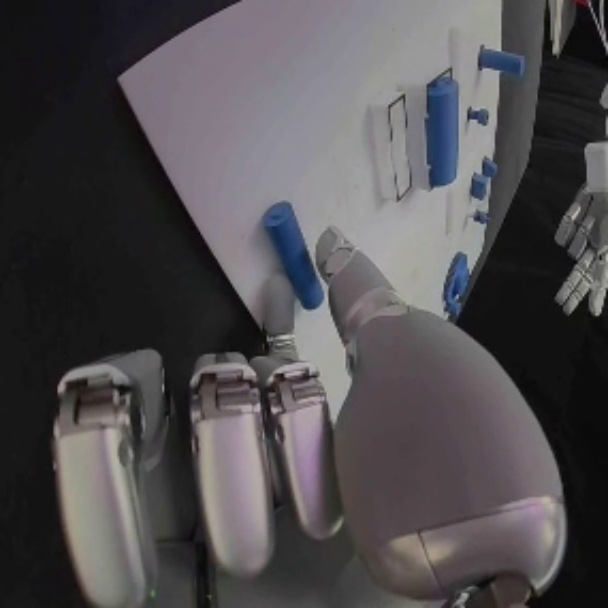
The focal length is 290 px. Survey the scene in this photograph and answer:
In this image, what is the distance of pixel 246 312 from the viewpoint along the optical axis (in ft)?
0.48

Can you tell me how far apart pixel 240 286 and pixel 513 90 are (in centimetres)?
49.3

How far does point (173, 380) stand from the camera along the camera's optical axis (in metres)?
0.13

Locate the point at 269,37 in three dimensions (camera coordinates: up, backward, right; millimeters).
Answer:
(90, -103, -18)

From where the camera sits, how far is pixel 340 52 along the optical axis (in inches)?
4.98

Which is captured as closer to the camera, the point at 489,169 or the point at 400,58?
the point at 400,58

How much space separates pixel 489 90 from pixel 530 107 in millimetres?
372

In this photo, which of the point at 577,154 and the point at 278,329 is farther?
the point at 577,154

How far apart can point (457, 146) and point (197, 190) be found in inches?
6.94

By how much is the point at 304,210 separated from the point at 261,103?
0.05 m

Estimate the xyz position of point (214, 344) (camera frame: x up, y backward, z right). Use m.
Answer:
(-0.015, -0.138, -0.044)

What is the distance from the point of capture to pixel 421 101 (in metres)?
0.18

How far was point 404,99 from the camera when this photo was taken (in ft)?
0.50

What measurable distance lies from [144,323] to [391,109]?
0.16 m

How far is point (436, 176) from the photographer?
0.19 meters

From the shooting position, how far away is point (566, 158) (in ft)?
2.92

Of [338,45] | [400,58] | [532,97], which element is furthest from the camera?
[532,97]

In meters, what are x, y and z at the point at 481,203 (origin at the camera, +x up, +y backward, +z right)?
(0.123, -0.356, 0.254)

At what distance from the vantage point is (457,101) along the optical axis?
0.16 m

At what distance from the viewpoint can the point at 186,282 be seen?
119 millimetres

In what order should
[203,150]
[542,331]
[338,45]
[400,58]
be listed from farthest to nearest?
[542,331] → [400,58] → [338,45] → [203,150]

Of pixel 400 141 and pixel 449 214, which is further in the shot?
pixel 449 214
